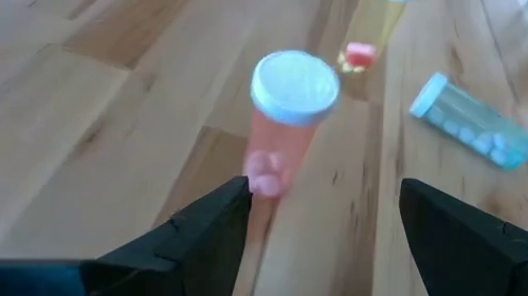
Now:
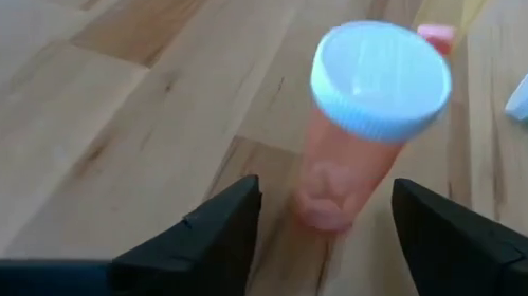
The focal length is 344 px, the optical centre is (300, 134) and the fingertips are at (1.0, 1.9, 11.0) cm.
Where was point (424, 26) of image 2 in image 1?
[352, 44]
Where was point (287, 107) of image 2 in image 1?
[243, 103]
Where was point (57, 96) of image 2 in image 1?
[54, 93]
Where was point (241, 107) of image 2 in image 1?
[208, 103]
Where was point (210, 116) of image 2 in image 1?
[183, 110]
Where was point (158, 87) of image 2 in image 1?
[139, 86]
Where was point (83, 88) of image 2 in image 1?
[75, 86]
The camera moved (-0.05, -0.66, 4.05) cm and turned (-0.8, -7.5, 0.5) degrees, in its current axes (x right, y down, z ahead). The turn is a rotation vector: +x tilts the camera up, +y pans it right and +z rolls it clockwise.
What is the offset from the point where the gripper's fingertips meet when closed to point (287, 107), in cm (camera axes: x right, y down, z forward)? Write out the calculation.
Match in image 1: (243, 103)
Lens distortion: small
Corrected for the turn = (243, 103) rotated by (0.8, 7.5, -0.5) degrees = (288, 99)
Parallax in y = 99 - 107 = -8 px, too small to triangulate
Depth by eye ≈ 13.6 cm
Right of the camera = (x - centre x) × depth / focal length = (287 - 300) × 13.6 / 344 = -0.5 cm
Down from the camera = (y - centre y) × depth / focal length = (107 - 134) × 13.6 / 344 = -1.1 cm
From the fingertips = (right, down, depth) - fingertips = (-0.5, -1.1, 13.6) - (1.0, 1.9, 11.0) = (-1.5, -3.0, 2.6) cm
Is that point where the fingertips would close? no
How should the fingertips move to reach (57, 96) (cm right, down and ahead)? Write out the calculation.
Match in image 1: (54, 93)
Lens distortion: small
Corrected for the turn = (54, 93) rotated by (0.8, 7.5, -0.5) degrees = (116, 93)
Parallax in x = 116 - 57 = 59 px
Pixels from centre = 116 - 300 = -184 px
Depth = (focal length × move right - pixels from centre × move ahead) / parallax = (344 × (-0.05) - (-184) × 4.05) / 59 = (-17.2 - (-745.2)) / 59 = 728 / 59 = 12.3 cm
Right of the camera = (x - centre x) × depth / focal length = (57 - 300) × 12.3 / 344 = -8.7 cm
Down from the camera = (y - centre y) × depth / focal length = (96 - 134) × 12.3 / 344 = -1.4 cm
From the fingertips = (right, down, depth) - fingertips = (-8.7, -1.4, 12.3) - (1.0, 1.9, 11.0) = (-9.7, -3.3, 1.3) cm
Is that point where the fingertips would close? no
